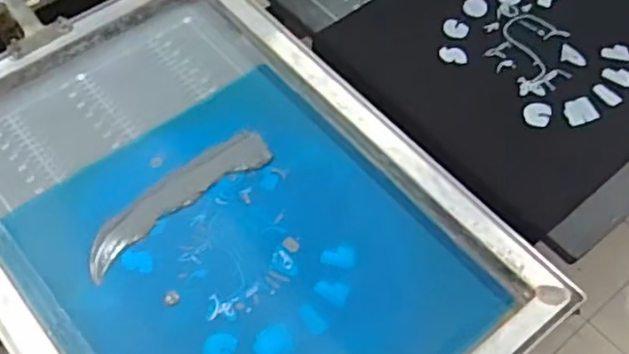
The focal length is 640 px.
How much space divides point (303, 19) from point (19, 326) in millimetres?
539

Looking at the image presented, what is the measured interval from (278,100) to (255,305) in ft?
0.895

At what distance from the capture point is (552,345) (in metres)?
1.593

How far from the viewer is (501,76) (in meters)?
0.847

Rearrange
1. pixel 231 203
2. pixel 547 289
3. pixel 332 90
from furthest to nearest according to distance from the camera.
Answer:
1. pixel 332 90
2. pixel 231 203
3. pixel 547 289

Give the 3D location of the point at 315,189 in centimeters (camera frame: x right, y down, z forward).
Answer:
(0.1, 1.7, 73.0)

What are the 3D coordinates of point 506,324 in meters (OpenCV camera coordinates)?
(0.186, 0.143, 0.606)

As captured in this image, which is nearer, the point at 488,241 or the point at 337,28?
the point at 488,241

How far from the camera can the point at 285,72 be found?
820 millimetres

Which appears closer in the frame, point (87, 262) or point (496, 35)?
point (87, 262)

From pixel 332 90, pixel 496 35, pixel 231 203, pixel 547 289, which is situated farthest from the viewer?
pixel 496 35

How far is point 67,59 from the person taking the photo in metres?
0.835

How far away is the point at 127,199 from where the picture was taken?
28.47 inches

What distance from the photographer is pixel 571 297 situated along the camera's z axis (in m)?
0.630

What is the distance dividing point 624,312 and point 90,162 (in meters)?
1.313

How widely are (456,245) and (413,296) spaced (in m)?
0.074

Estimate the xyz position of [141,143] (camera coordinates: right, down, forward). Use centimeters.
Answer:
(-20.7, -3.8, 77.5)

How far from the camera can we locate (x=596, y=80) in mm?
841

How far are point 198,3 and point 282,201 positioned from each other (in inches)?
13.54

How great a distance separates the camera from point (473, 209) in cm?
69.0

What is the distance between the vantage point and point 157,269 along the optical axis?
0.669m

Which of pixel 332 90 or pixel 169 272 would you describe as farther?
pixel 332 90

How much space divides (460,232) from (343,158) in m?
0.160
